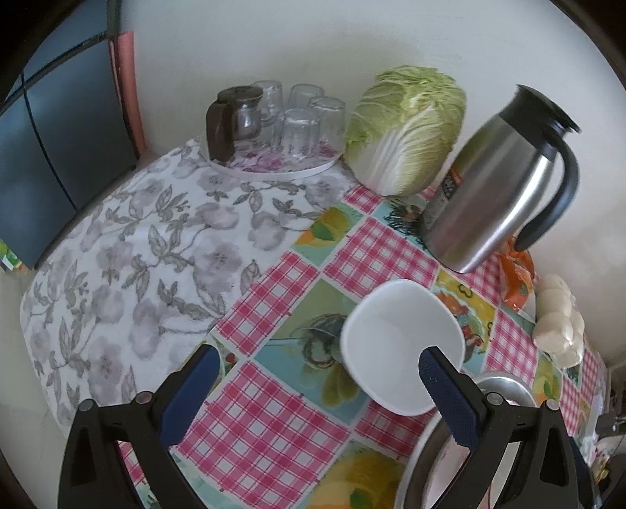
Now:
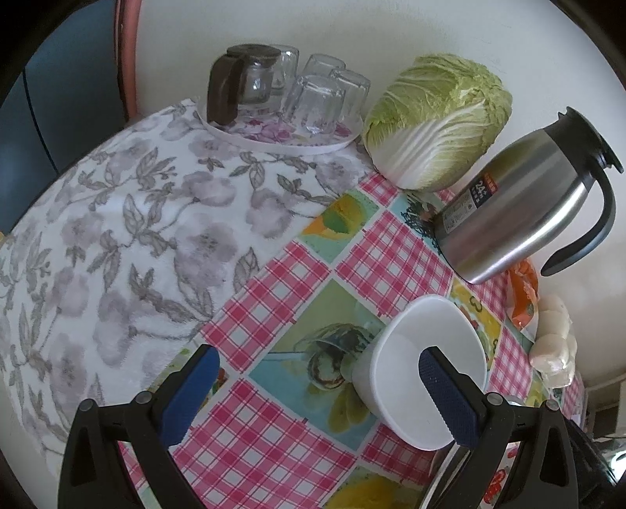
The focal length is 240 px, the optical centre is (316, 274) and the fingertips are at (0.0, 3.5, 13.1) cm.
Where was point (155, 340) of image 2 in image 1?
[179, 335]
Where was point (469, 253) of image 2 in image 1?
[452, 244]
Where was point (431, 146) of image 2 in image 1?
[397, 154]
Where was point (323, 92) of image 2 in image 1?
[301, 123]
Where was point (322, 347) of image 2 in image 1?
[314, 333]
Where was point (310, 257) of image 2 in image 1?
[301, 262]
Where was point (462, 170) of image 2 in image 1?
[433, 170]
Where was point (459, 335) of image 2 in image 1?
[433, 315]
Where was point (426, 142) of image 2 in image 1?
[392, 151]
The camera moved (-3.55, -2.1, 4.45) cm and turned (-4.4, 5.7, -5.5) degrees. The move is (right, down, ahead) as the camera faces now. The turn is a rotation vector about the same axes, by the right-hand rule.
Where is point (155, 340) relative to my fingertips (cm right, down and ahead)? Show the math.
Match in image 1: (179, 335)
Lens distortion: too large to triangulate
Depth by eye ≈ 15.5 cm
Right of the camera ≈ -13.0 cm
Down from the camera ≈ 5.2 cm
Offset = (right, down, depth) - fingertips = (-13.0, 5.2, 15.5) - (0.0, 3.5, 13.1) = (-13.0, 1.7, 2.4) cm
Between the fingers? no
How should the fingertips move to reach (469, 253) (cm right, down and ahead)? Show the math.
Match in image 1: (452, 244)
Lens distortion: too large to triangulate
Depth by eye ≈ 25.4 cm
Right of the camera ≈ 19.0 cm
Down from the camera ≈ -2.6 cm
Offset = (right, down, depth) - fingertips = (19.0, -2.6, 25.4) - (0.0, 3.5, 13.1) = (19.0, -6.1, 12.3) cm
Between the fingers? no
